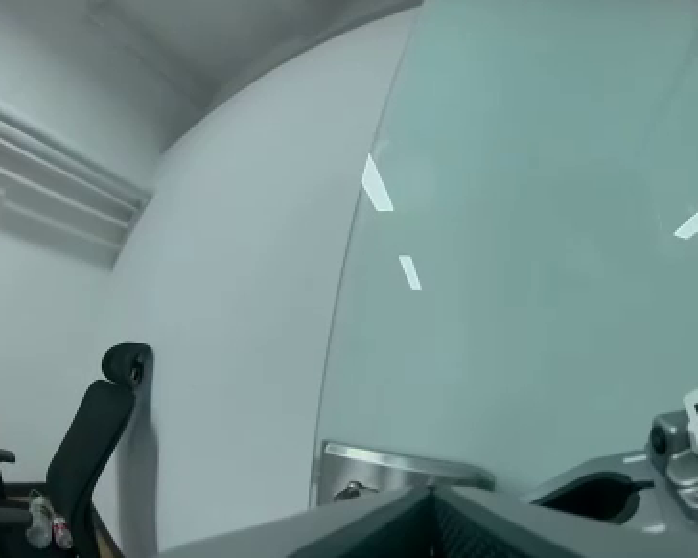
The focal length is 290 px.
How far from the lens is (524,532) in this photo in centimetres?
4.2

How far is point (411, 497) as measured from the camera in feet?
0.26

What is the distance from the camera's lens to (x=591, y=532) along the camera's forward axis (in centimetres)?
3.4

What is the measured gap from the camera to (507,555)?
0.134ft
